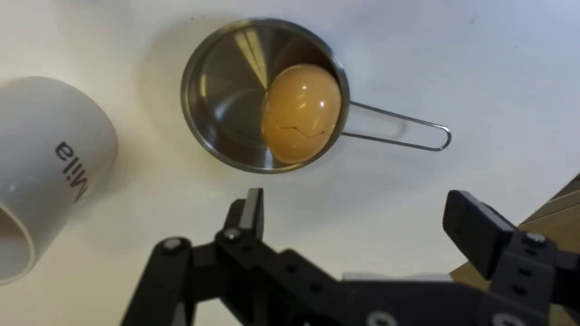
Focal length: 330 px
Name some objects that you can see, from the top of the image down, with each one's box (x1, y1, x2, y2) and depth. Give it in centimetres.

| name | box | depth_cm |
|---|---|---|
| metal measuring cup | [181, 19, 451, 174] | 20.4 |
| cracked brown egg | [261, 64, 341, 164] | 17.9 |
| white mug | [0, 77, 118, 284] | 18.3 |

